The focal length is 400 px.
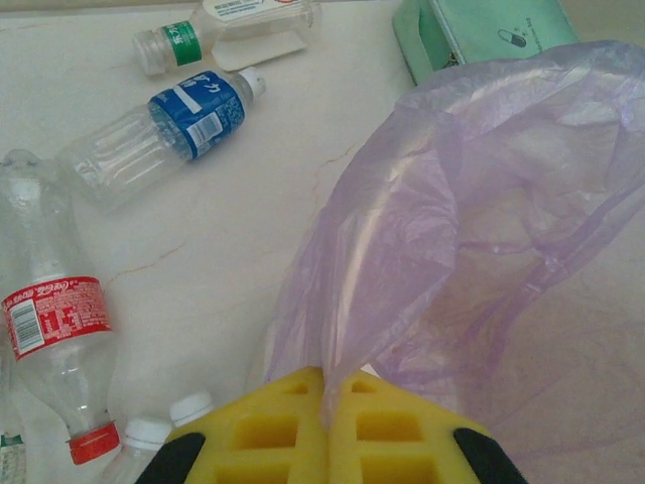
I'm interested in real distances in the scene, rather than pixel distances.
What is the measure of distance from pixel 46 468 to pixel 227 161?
0.976 ft

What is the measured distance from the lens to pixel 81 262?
1.053ft

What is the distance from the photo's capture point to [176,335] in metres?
0.351

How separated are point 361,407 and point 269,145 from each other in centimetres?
39.8

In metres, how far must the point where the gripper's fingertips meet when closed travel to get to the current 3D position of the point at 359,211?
0.043

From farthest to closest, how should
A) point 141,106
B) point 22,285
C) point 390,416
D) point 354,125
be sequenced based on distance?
point 354,125
point 141,106
point 22,285
point 390,416

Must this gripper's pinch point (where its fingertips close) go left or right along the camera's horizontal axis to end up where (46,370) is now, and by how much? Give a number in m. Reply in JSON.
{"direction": "left", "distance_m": 0.195}

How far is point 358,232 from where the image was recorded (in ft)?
0.307

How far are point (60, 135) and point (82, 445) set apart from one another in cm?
27.7

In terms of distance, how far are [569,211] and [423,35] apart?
14.53 inches

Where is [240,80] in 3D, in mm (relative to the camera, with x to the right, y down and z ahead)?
(-84, -163, 400)

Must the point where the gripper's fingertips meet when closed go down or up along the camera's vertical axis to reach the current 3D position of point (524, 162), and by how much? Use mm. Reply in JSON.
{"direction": "up", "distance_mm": 70}

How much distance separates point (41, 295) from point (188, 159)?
176 millimetres

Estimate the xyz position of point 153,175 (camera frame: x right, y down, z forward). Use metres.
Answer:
(-0.166, -0.064, 0.388)

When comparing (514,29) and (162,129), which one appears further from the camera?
(514,29)

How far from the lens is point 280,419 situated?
7.2 centimetres

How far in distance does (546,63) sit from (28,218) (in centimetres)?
36.1

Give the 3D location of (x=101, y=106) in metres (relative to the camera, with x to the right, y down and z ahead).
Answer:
(-0.224, -0.136, 0.396)

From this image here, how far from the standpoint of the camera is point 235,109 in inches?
15.10

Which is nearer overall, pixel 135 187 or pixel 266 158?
pixel 135 187

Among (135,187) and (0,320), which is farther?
(135,187)

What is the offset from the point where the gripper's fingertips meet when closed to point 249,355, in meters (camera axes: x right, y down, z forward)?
(-0.069, 0.070, 0.271)

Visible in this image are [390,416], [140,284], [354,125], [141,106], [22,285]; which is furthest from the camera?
[354,125]

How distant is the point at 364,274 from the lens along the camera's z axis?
9.1 cm

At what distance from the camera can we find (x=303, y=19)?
1.501 ft

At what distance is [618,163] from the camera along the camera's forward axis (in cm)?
18.1

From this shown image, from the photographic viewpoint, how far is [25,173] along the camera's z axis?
1.060ft
